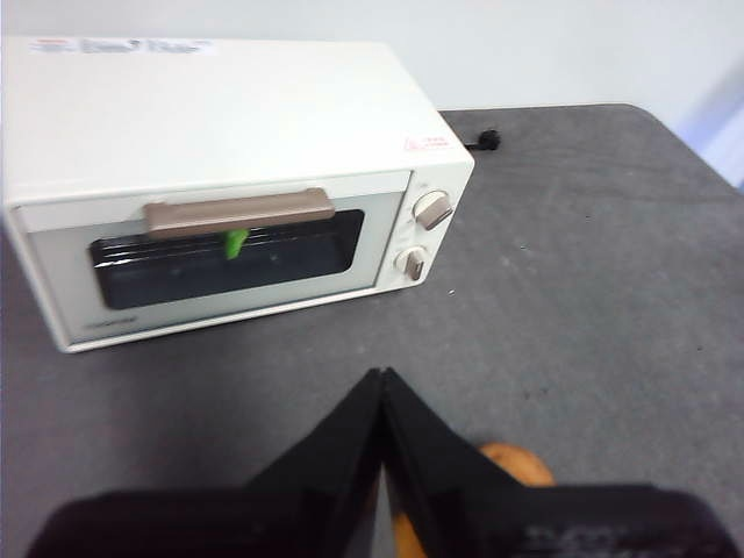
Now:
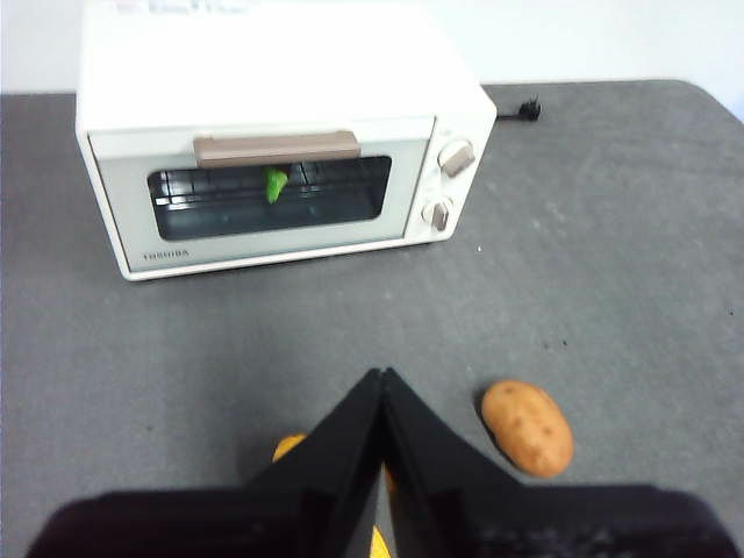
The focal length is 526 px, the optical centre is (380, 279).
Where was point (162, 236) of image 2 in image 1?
[106, 306]
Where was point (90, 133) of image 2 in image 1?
[19, 204]
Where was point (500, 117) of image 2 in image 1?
hidden
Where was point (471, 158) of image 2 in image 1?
[448, 209]
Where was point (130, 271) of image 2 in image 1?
[70, 343]
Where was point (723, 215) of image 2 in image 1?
[682, 244]
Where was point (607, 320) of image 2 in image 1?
[583, 363]
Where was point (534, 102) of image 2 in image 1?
[493, 131]
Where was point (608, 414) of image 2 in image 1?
[593, 468]
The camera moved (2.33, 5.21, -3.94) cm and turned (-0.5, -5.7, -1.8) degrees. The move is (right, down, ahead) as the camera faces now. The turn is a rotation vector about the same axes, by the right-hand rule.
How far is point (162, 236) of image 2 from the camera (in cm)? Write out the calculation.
In image 1: (106, 306)
Lens distortion: small
With the camera's turn undone = (106, 306) rotated by (0.5, 5.7, 1.8) degrees = (169, 293)
Disparity in y = 293 − 236 = 57 px
Pixels from centre = 293 − 279 = 14 px
Depth = (focal length × move down − pixels from centre × move ahead) ÷ disparity = (526 × 5.21 − 14 × (-3.94)) ÷ 57 = (2740.46 − (-55.16)) ÷ 57 = 2795.62 ÷ 57 = 49.0 cm
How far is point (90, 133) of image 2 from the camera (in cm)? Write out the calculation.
In image 1: (19, 204)
Lens distortion: small
With the camera's turn undone = (19, 204) rotated by (0.5, 5.7, 1.8) degrees = (93, 194)
Disparity in y = 194 − 133 = 61 px
Pixels from centre = 194 − 279 = -85 px
Depth = (focal length × move down − pixels from centre × move ahead) ÷ disparity = (526 × 5.21 − (-85) × (-3.94)) ÷ 61 = (2740.46 − 334.9) ÷ 61 = 2405.56 ÷ 61 = 39.4 cm
